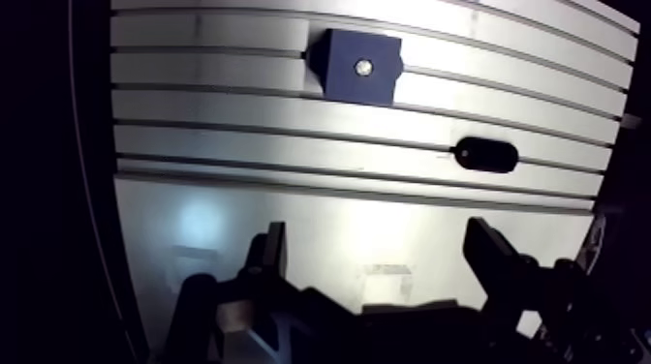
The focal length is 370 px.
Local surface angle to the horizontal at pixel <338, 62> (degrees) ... 1
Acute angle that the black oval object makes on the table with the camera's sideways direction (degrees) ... 0
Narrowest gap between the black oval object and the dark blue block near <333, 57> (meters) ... 0.14
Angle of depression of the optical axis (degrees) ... 68
